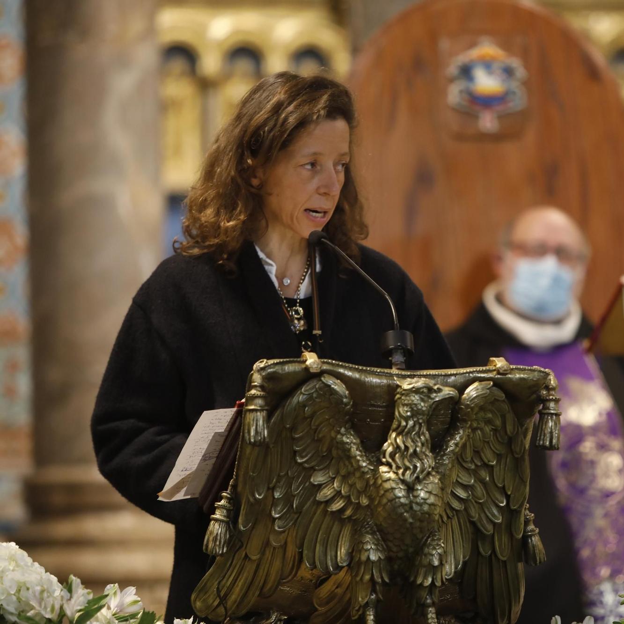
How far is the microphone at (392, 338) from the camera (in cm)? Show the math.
Opposite edges: (308, 252), (413, 352)
True size parallel to the image plane ~ 22.5 cm
Size in pixels = sqrt((413 - 308)**2 + (352 - 252)**2) = 145 px
Focal length ~ 4760 px
Depth = focal length * true size / size in pixels = 4760 * 22.5 / 145 = 738.6 cm
